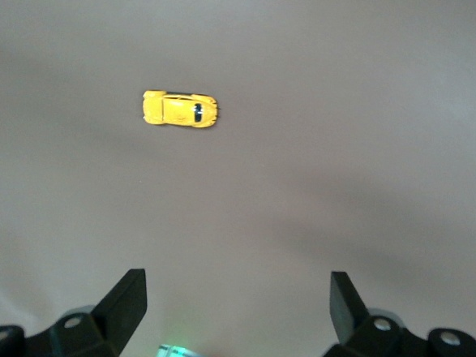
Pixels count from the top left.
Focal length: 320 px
[request] Please report the left/right offset of the car from the gripper.
[reply] Left: 3.8 inches
[request] In the wrist cam view, is the car up or down from where the gripper points, and by how much?
[reply] Up: 4.0 inches
[request] Along the gripper's forward direction, how far do the fingertips have left to the car?
[reply] 10.8 inches
